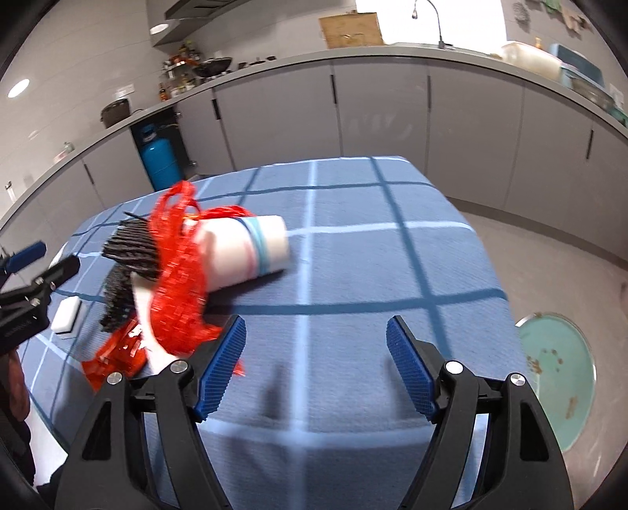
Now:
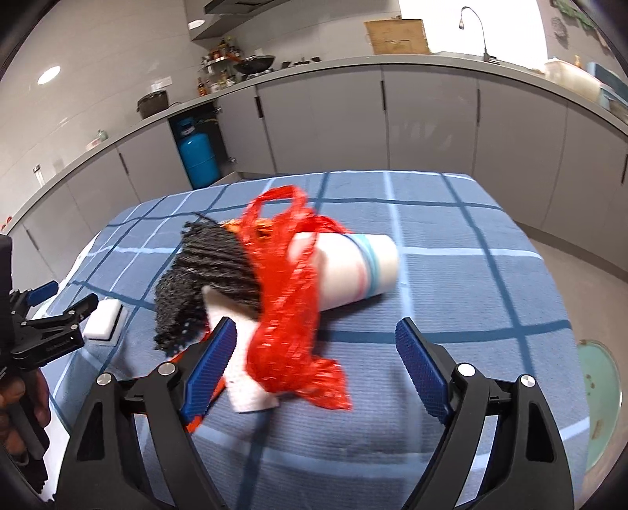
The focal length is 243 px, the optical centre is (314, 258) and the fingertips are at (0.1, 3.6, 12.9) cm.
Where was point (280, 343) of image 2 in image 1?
[166, 307]
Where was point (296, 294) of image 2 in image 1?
[180, 267]
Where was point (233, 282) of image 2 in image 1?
[143, 263]
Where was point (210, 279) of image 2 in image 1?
[127, 262]
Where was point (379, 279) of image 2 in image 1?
[267, 256]
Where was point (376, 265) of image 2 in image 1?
[262, 243]
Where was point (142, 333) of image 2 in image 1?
[96, 323]
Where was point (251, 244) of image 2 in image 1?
[156, 232]
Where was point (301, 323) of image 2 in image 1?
[186, 291]
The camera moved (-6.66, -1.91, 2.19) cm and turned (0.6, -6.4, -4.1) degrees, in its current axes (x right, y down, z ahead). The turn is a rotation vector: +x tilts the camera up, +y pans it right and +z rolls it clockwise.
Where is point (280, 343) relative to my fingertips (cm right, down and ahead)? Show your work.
In image 1: (166, 307)
Lens distortion: too large to triangulate
Depth by eye: about 12.9 cm
Right of the camera: about -1.9 cm
Down from the camera: about 4.8 cm
From the fingertips = (right, down, depth) - fingertips = (-1.9, 4.8, 12.9) - (0.1, 3.6, 12.9) = (-2.0, 1.2, 0.0) cm
Between the fingers? maybe
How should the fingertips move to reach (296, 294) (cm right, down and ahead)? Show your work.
In image 1: (180, 267)
Lens distortion: too large to triangulate
Depth by eye: about 13.8 cm
Right of the camera = (x - centre x) * depth / focal length = (296 - 314) * 13.8 / 243 = -1.0 cm
Down from the camera = (y - centre y) * depth / focal length = (294 - 258) * 13.8 / 243 = 2.0 cm
From the fingertips = (right, down, depth) - fingertips = (-1.0, 2.0, 13.8) - (0.1, 3.6, 12.9) = (-1.1, -1.6, 0.9) cm
Between the fingers? maybe
